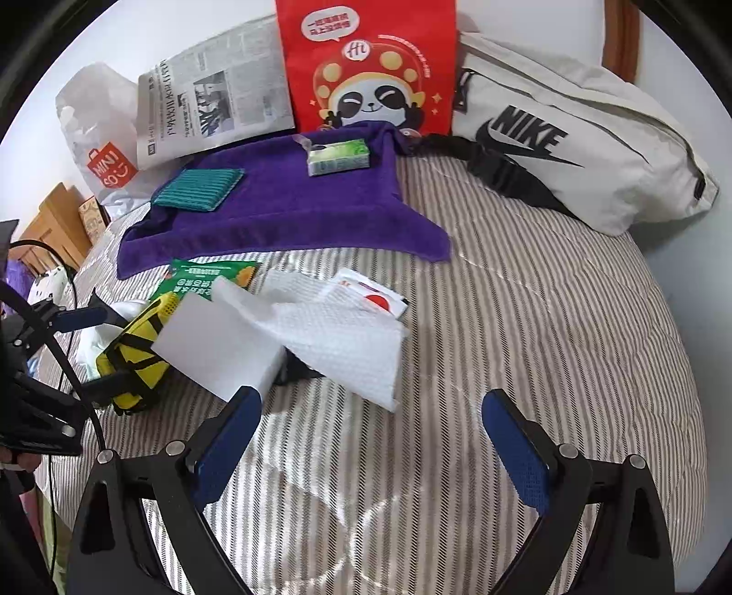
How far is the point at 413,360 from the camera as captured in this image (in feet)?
0.60

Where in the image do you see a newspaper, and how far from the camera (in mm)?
[214,100], 286 mm

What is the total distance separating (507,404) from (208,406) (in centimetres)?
18.7

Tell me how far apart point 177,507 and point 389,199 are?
231 mm

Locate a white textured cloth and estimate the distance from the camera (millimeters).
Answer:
[347, 338], 148 millimeters

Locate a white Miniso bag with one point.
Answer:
(100, 151)

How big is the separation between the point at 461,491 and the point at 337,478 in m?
0.07

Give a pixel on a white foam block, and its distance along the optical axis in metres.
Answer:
(224, 352), 0.155 metres

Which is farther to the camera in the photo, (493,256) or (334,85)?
(334,85)

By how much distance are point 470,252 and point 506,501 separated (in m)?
0.20

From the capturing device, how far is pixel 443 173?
31.5 centimetres

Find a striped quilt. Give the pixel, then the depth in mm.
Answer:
(525,298), 203 mm

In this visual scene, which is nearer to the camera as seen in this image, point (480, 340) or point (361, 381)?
point (361, 381)

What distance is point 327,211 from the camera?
0.22m

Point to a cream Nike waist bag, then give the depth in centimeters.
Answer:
(585, 155), 19.9 centimeters

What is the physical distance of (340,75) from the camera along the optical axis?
276 millimetres

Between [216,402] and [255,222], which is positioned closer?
[216,402]

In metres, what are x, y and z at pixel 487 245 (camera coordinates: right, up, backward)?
(0.105, 0.060, -0.237)

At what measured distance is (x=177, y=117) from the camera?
28.7 cm

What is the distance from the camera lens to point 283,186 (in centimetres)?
31.1

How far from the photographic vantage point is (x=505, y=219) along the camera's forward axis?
26.0 cm

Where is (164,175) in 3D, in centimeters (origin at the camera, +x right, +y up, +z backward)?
(-36.9, 24.1, -35.8)

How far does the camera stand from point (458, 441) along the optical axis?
0.489 feet
